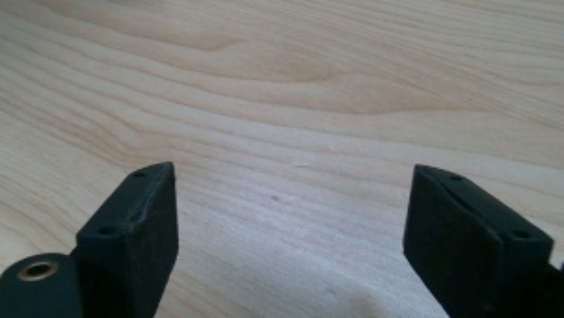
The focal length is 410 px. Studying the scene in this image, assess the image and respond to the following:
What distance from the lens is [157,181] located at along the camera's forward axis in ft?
0.287

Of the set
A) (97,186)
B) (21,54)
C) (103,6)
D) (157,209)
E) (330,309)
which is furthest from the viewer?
(103,6)

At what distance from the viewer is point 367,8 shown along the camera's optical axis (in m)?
0.207

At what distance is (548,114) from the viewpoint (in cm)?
16.7

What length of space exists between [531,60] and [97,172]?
0.189 metres

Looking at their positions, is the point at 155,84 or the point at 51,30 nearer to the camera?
the point at 155,84

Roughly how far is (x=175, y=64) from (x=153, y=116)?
0.032 meters

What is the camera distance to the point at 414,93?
0.568ft

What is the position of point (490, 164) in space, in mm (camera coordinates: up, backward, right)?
(-2, -153, 76)

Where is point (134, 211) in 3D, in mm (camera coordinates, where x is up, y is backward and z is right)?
(-10, -74, -28)

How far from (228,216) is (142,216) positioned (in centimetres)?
6.7

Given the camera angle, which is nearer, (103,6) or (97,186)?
(97,186)

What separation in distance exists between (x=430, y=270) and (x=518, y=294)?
2.1 centimetres

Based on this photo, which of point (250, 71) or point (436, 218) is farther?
point (250, 71)

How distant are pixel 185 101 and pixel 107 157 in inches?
1.57

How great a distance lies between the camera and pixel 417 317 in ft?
0.397

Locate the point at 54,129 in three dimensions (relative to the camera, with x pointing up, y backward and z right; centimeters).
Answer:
(1.2, -16.3, -9.4)

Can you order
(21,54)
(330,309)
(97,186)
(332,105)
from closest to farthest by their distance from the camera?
(330,309) → (97,186) → (332,105) → (21,54)

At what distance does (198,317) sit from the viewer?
120mm

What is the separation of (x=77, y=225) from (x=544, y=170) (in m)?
0.169

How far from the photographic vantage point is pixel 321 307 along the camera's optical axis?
0.401 ft

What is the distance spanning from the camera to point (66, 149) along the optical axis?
0.157m

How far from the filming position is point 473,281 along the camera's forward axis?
2.98 inches
